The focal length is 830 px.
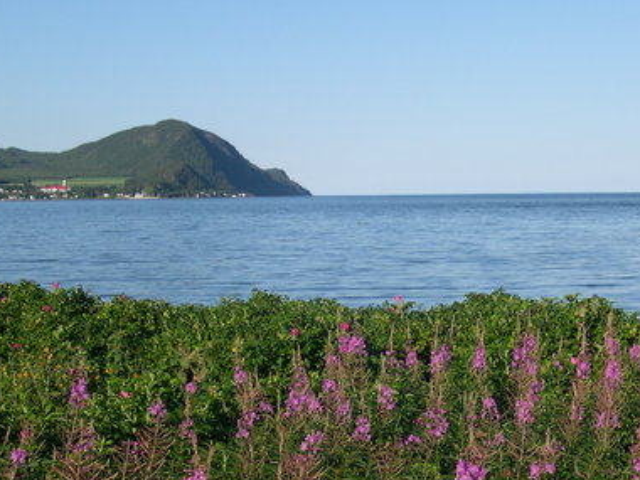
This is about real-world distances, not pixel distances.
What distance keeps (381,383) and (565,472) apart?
2.34 m

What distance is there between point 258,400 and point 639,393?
3.73m

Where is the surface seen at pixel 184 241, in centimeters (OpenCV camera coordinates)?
(-1080, 14, 6745)

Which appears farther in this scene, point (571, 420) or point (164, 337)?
point (164, 337)

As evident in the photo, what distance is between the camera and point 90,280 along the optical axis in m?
38.1

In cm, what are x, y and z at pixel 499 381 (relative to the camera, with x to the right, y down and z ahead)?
(199, 157, 911)

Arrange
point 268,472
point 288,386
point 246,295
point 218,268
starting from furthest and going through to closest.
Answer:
point 218,268, point 246,295, point 288,386, point 268,472

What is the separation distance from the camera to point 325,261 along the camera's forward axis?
47040mm

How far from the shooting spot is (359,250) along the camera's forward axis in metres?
56.0

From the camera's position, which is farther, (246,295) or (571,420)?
(246,295)

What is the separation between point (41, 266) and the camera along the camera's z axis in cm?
4563

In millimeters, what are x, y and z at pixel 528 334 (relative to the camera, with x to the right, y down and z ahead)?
(2282, 1037, 8998)

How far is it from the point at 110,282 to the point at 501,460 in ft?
111

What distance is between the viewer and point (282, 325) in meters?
10.2

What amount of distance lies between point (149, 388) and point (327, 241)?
2347 inches

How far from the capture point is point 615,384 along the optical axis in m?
6.99

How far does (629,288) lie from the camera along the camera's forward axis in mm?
31941

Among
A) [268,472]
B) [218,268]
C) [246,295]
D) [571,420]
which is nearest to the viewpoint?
[268,472]

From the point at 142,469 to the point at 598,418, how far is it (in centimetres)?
327

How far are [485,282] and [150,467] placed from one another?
31.2 metres

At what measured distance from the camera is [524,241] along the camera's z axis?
6328cm

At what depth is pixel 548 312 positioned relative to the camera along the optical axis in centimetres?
1130

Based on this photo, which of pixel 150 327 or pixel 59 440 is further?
pixel 150 327
